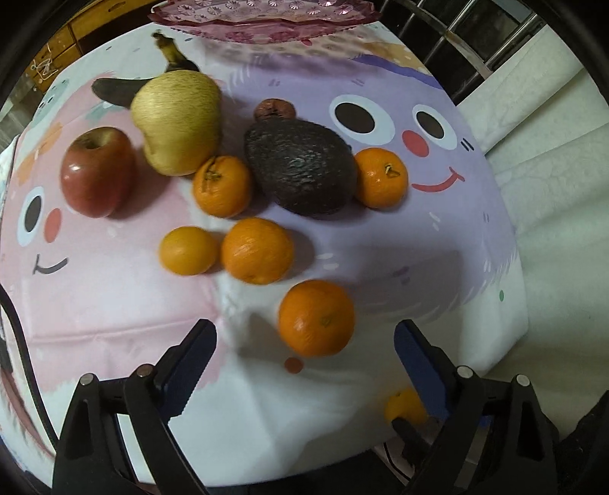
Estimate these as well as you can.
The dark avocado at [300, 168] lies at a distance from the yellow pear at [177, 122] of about 7.3 cm.
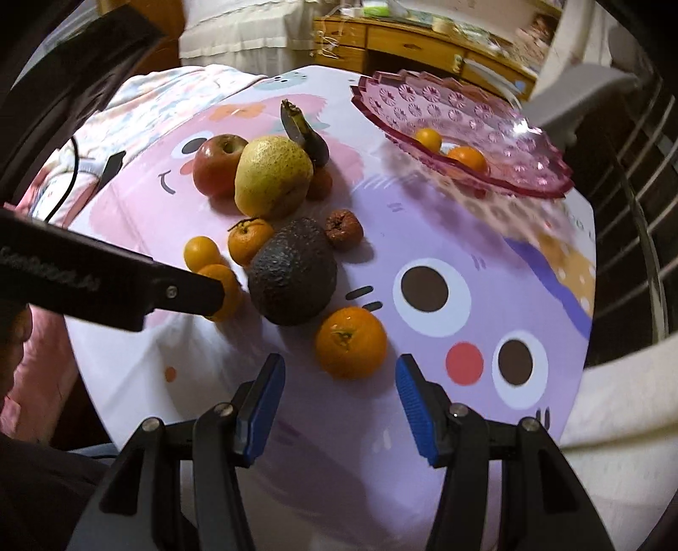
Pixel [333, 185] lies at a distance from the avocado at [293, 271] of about 14.1 cm.
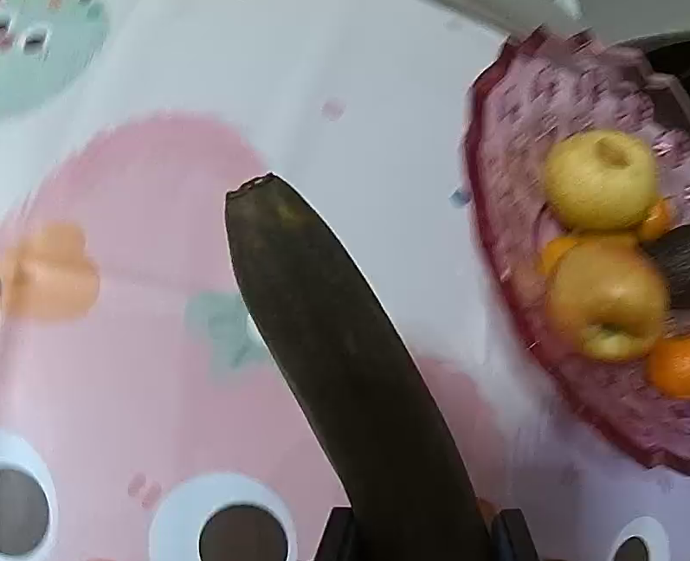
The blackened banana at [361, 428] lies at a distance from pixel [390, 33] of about 31.0 cm.
